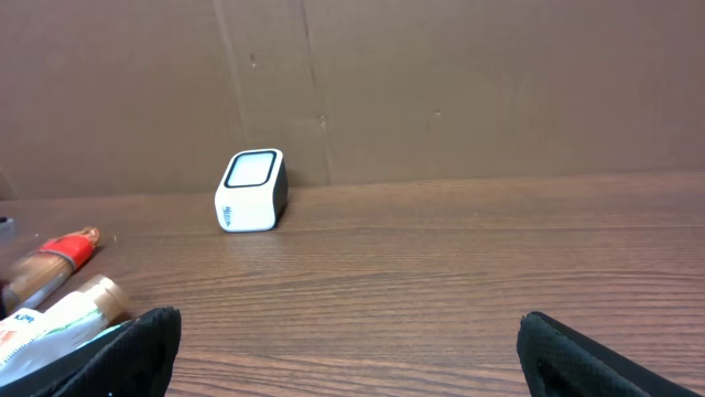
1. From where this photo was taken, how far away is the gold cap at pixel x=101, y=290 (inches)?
13.9 inches
